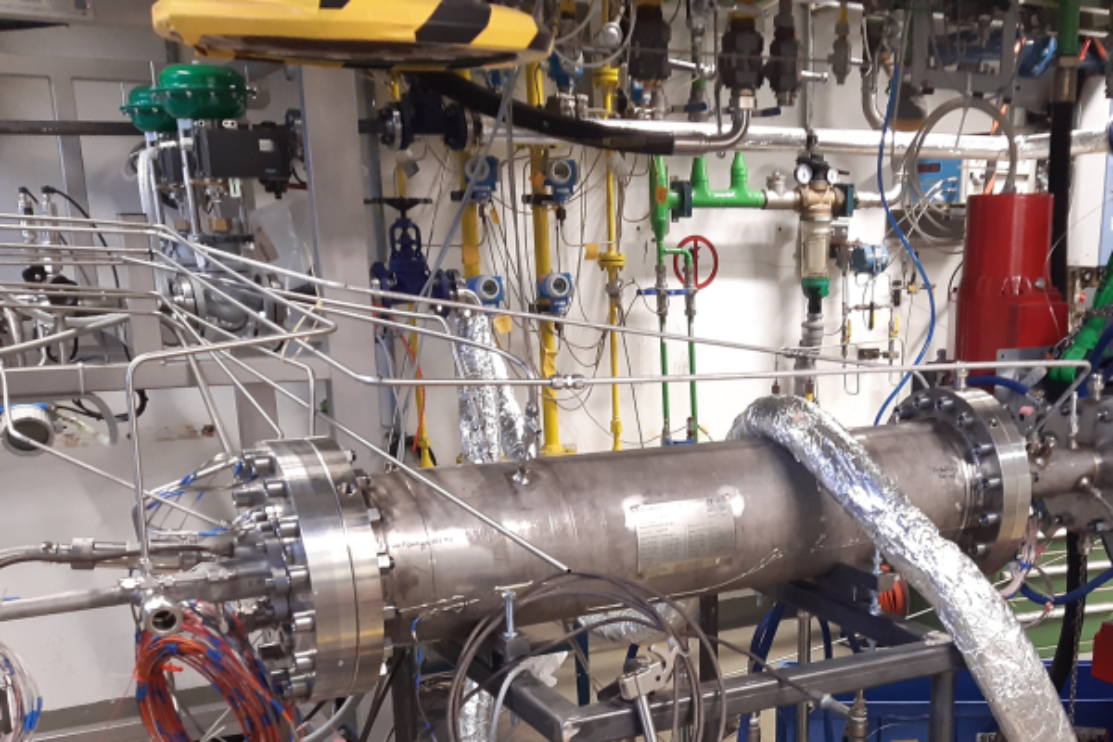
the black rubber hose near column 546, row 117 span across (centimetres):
5.3
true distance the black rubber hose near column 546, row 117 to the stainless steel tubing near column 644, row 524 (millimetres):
1461
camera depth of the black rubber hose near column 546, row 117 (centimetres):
278.5
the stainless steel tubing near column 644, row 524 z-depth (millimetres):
1604
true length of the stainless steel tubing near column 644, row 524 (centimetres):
84.8
